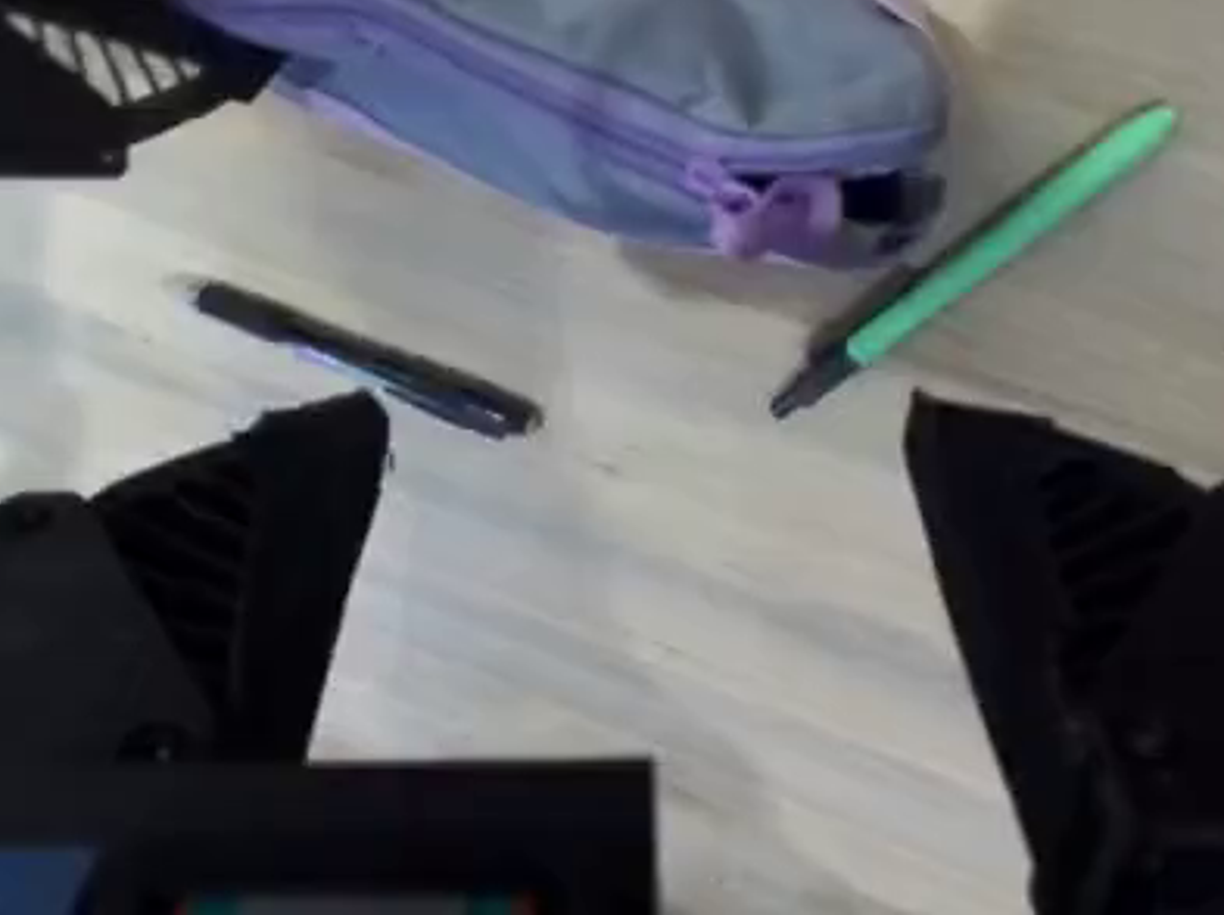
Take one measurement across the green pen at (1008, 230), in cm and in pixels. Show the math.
True size ~ 14.7 cm
Edge pixels: (770, 410), (1173, 107)
Apparent size = sqrt((1173 - 770)**2 + (410 - 107)**2) = 504 px
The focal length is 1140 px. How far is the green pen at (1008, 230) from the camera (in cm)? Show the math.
Depth = focal length * true size / apparent size = 1140 * 14.7 / 504 = 33.2 cm
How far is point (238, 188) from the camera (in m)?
0.40
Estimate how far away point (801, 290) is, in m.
0.36
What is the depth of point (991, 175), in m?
0.33
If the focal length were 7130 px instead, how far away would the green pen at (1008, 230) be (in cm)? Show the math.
Depth = focal length * true size / apparent size = 7130 * 14.7 / 504 = 208.0 cm
